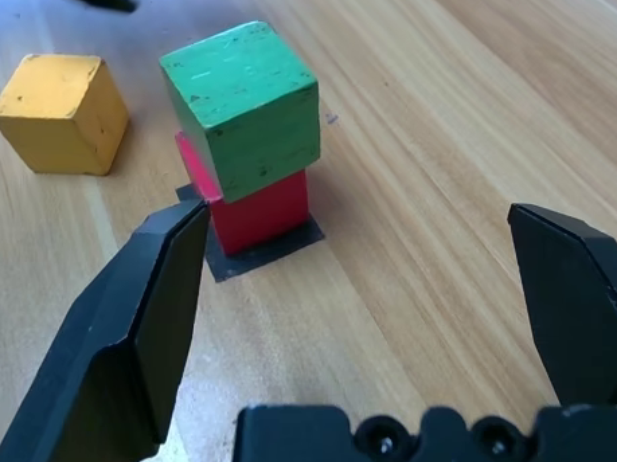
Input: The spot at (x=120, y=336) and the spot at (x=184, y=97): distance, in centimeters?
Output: 10
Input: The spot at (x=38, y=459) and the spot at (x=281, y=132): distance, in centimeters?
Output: 13
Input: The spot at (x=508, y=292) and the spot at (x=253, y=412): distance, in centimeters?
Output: 17
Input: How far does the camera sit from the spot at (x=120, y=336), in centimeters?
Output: 8
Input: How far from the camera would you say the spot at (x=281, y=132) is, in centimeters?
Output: 18
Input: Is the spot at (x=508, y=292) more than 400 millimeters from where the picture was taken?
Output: no
